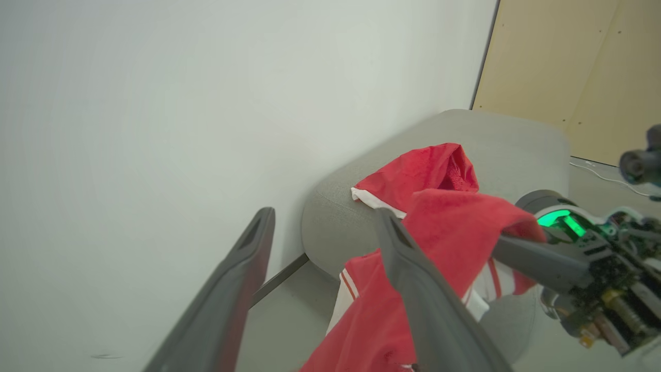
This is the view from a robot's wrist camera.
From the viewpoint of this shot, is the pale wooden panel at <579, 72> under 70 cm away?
Nope.

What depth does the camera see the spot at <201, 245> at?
54.1 cm.

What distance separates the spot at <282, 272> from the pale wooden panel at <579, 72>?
192.8 cm.

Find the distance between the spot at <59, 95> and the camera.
30.4 cm.

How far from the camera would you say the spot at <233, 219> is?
58.2 cm.

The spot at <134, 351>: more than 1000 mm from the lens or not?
Nope.

